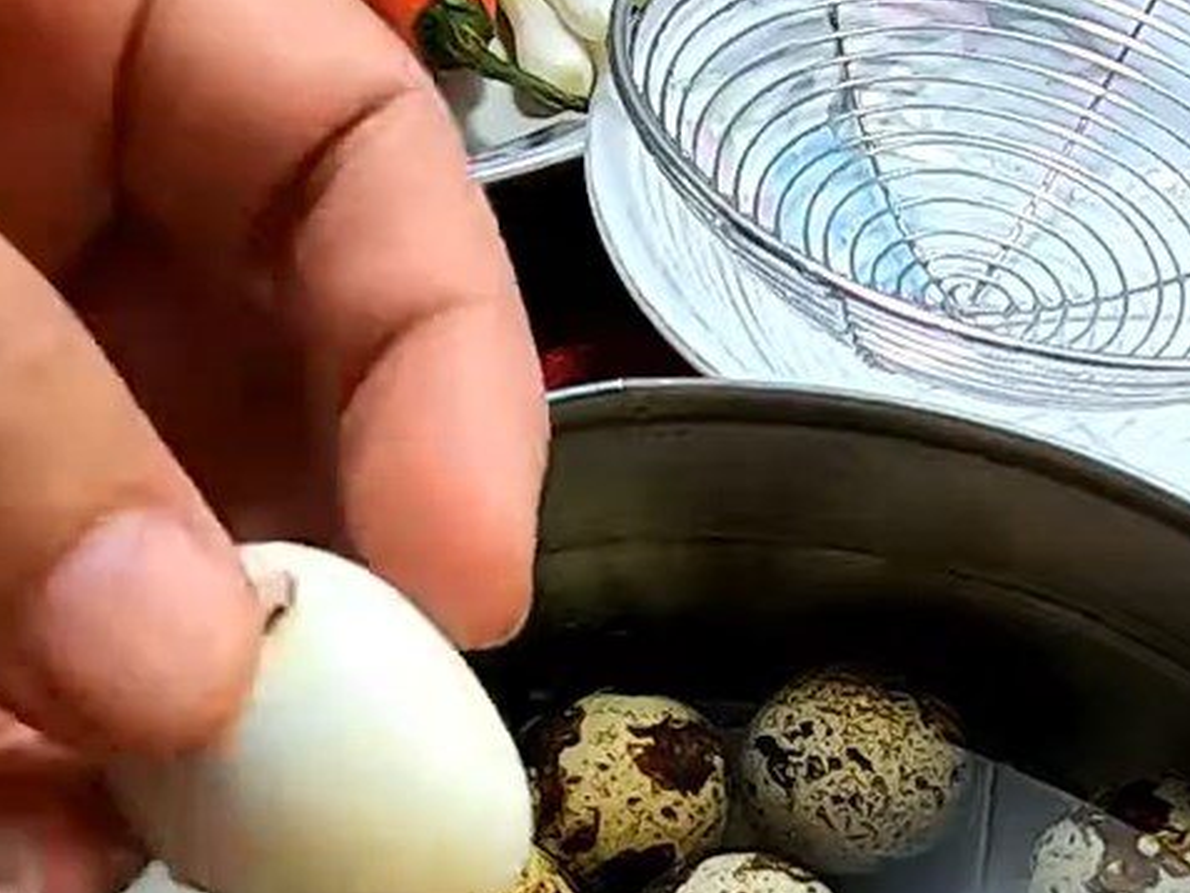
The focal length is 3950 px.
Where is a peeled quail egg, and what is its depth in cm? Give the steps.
Position in the image: (345, 767)
Endpoints: (250, 697), (505, 886)
Apparent span = sqrt((505 - 250)**2 + (886 - 697)**2) = 317 px
True span ~ 2.2 cm
Depth = focal length * true span / apparent span = 3950 * 2.2 / 317 = 27.4 cm
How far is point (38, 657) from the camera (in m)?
0.260
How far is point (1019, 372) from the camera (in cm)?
40.0
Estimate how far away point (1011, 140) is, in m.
0.455
